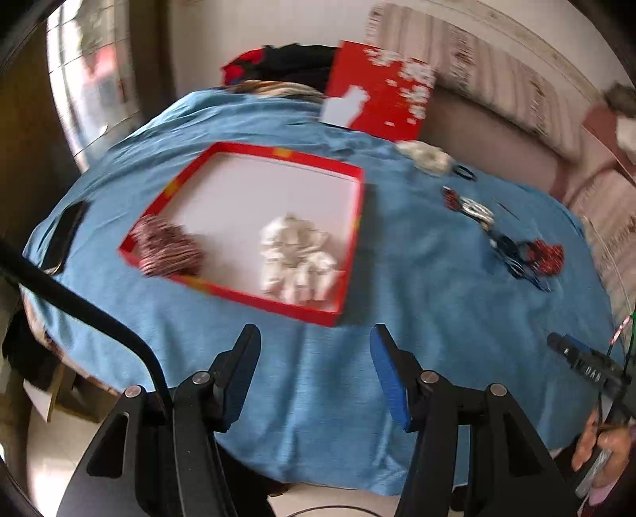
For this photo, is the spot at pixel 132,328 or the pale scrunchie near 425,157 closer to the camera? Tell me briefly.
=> The spot at pixel 132,328 is the nearer one.
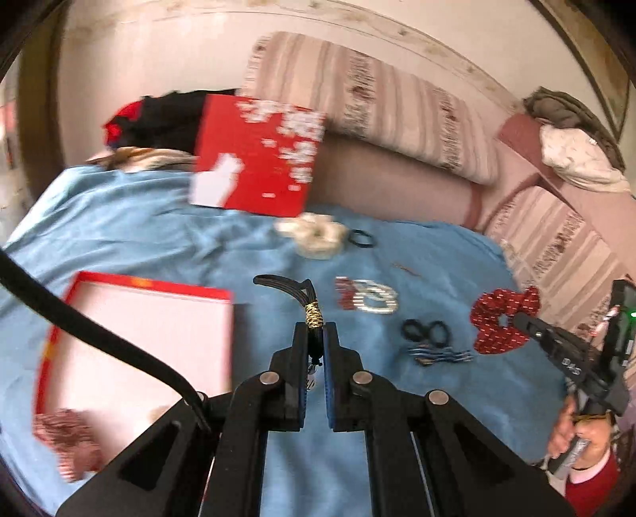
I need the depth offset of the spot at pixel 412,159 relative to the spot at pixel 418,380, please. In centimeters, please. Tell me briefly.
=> Looks like 24.4 cm.
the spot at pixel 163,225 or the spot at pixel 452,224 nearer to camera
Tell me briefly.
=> Looks like the spot at pixel 163,225.
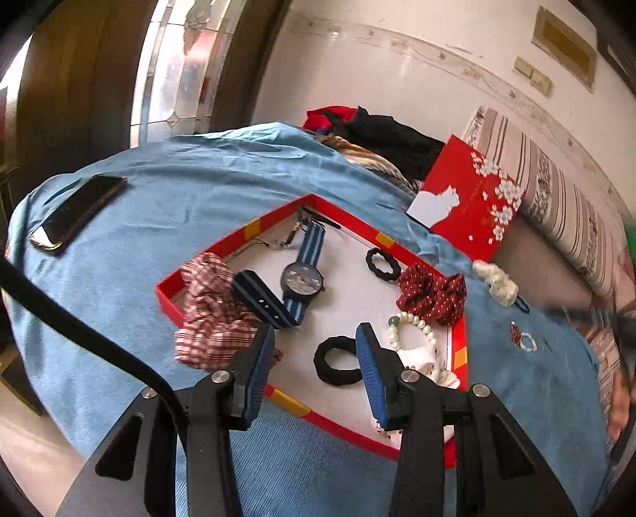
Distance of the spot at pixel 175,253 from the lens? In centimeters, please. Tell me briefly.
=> I'd say 21.1 cm.
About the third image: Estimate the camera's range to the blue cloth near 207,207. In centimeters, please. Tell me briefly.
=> The depth is 28.1 cm.
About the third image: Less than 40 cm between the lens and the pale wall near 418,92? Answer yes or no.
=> no
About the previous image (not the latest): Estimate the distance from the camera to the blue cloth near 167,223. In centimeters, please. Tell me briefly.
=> About 39.8 cm from the camera.
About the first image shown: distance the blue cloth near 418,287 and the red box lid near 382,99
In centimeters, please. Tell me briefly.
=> That's roughly 45.0 cm.
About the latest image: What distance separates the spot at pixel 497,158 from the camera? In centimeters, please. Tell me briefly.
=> Estimated at 45.2 cm.
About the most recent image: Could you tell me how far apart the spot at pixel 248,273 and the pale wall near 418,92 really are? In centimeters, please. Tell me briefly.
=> Around 91.5 cm, point to point.
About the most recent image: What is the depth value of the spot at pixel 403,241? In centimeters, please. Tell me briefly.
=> The depth is 39.2 cm.
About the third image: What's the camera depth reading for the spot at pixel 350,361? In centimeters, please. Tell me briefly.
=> Depth: 18.8 cm.
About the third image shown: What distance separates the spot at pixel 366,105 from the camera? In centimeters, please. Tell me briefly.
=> Looks like 76.7 cm.
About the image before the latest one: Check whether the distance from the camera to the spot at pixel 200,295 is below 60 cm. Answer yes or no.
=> yes
